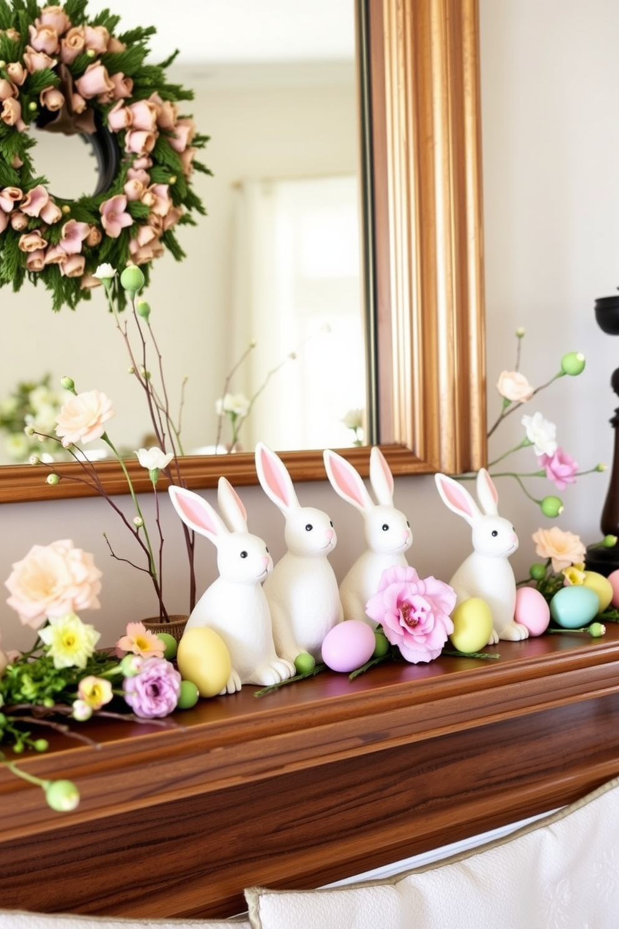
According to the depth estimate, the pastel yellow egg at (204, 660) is 1.06 m from the camera.
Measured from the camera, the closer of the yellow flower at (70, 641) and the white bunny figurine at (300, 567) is the yellow flower.
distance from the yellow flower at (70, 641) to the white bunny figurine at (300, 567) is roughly 0.24 m
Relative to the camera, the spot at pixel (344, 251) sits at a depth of 1.41 m.
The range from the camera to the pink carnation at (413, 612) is 1.16 m.
